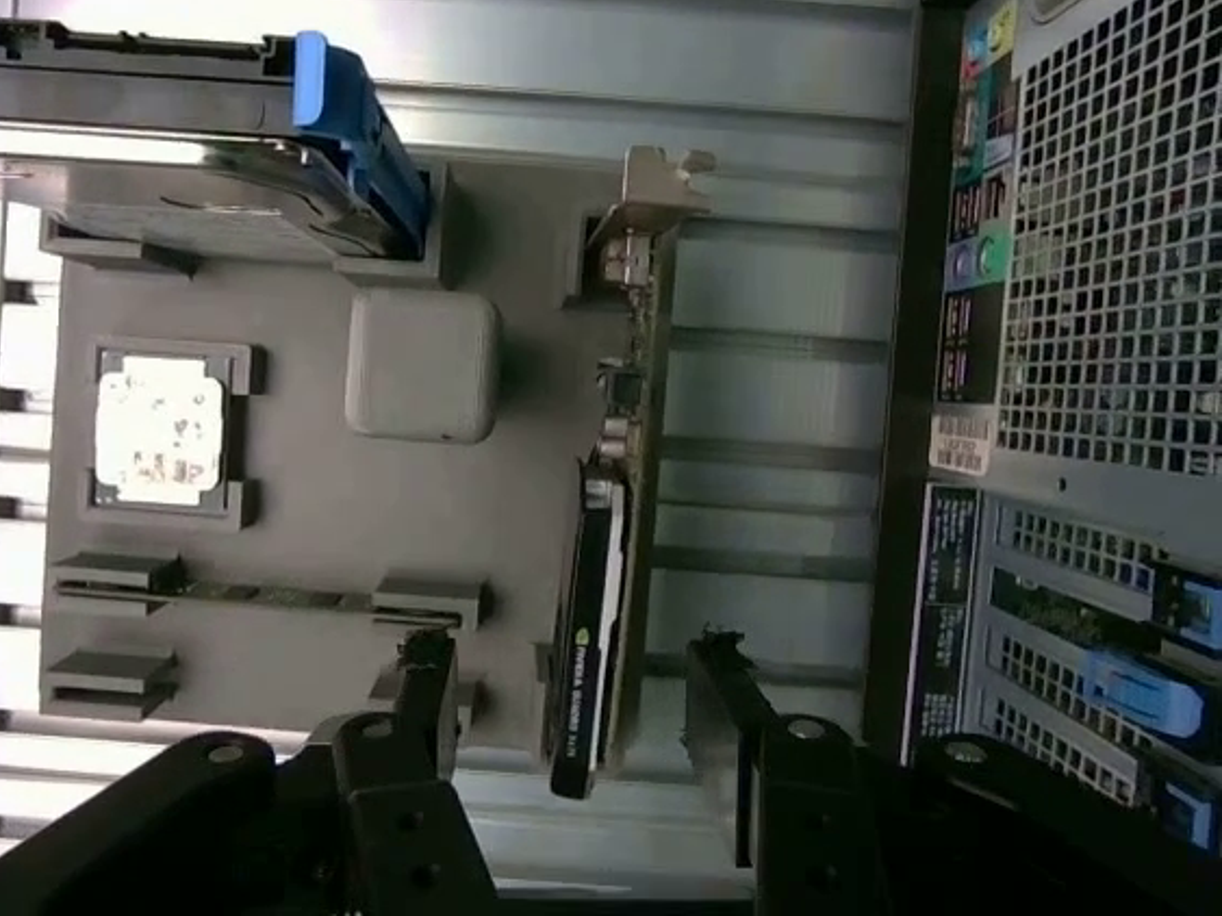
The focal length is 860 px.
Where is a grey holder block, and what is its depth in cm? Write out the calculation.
Location: (109, 687)
Edge pixels: (107, 717), (110, 654)
Apparent size = sqrt((110 - 107)^2 + (717 - 654)^2) = 63 px
Physical size: about 2.1 cm
Depth = focal length * physical size / apparent size = 860 * 2.1 / 63 = 28.7 cm
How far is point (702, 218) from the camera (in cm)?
30.4
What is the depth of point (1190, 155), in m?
0.181
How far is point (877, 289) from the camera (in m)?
0.302
